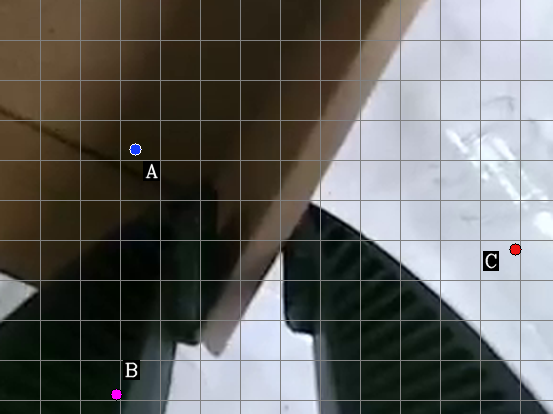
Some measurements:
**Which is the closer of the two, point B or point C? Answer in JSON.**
{"estimate": "point B"}

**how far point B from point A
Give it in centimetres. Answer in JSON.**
{"estimate_cm": 6.4}

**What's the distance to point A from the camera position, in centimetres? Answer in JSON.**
{"estimate_cm": 15.2}

